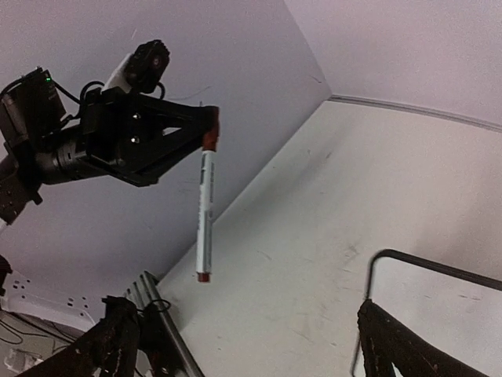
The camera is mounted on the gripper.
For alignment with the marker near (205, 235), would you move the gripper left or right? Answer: I'm going with left.
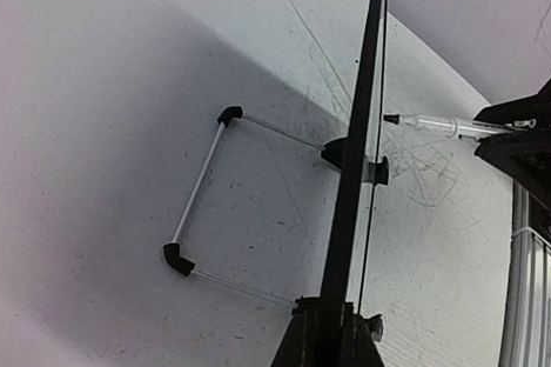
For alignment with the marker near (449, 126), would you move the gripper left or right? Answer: I'm going with right.
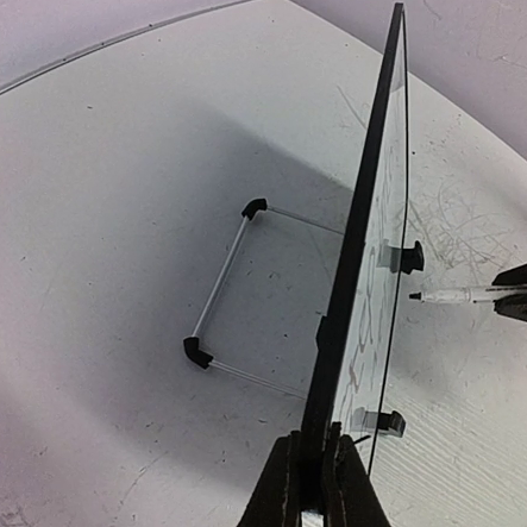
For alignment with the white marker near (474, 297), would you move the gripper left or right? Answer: I'm going with right.
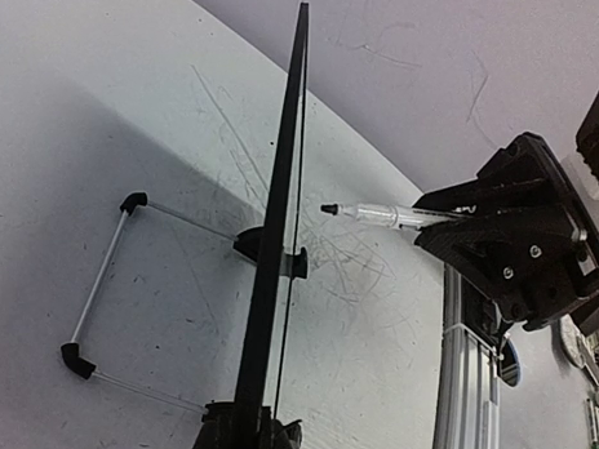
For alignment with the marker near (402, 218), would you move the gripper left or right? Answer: I'm going with right.
